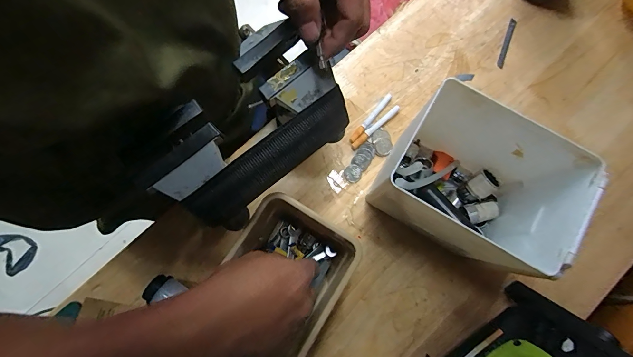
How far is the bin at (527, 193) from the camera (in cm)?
33.9
